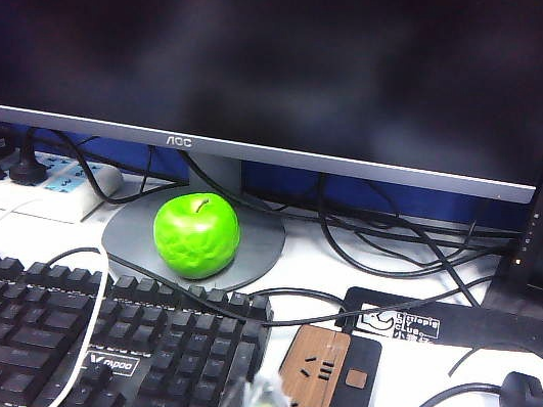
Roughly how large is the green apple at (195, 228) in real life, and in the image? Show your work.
Real size: about 8.0 cm
Edges: (187, 194), (207, 277)
Size in the image = sqrt((207 - 187)^2 + (277 - 194)^2) = 85 px
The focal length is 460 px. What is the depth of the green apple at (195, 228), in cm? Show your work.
Depth = focal length * real size / size in the image = 460 * 8.0 / 85 = 43.3 cm
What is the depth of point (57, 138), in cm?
60.3
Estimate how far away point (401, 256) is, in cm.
52.5
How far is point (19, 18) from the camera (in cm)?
40.0
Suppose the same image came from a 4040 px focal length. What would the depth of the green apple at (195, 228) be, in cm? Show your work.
Depth = focal length * real size / size in the image = 4040 * 8.0 / 85 = 380.2 cm
